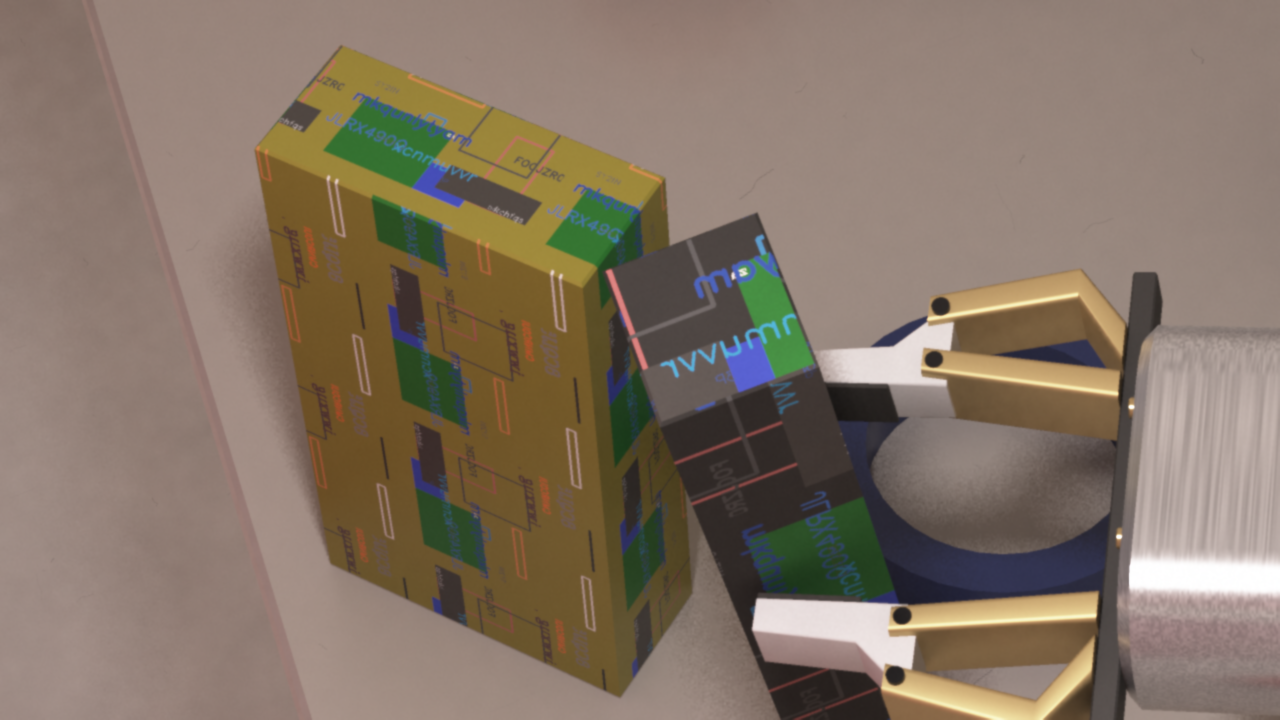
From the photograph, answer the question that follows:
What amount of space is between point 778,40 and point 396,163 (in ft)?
0.949

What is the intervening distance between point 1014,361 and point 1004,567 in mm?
162

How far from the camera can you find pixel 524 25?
128.6cm

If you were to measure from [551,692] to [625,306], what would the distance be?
24.8cm

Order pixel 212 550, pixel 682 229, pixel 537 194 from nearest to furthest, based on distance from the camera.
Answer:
pixel 537 194 < pixel 682 229 < pixel 212 550

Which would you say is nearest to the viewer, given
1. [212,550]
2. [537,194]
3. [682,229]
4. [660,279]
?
[660,279]

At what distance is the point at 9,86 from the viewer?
2.431 meters

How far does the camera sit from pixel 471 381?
104.4cm

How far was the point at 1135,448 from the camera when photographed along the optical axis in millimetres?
931

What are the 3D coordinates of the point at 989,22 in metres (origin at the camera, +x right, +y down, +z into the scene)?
(0.110, -0.106, 1.277)

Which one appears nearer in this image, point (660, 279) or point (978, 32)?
point (660, 279)

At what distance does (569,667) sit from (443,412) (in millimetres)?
102

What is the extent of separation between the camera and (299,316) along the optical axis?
3.498 feet

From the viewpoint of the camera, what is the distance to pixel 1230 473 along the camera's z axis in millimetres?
921

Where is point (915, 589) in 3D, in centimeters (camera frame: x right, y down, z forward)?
(7.6, 6.3, 112.3)

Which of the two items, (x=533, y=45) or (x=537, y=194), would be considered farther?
(x=533, y=45)

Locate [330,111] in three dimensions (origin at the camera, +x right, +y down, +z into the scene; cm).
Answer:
(-7.8, -6.3, 102.4)

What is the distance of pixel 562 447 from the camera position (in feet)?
3.425

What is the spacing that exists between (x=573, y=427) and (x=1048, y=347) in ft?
0.619

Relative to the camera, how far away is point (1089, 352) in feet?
3.815

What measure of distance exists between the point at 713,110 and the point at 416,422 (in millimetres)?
223

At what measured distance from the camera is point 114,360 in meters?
2.297
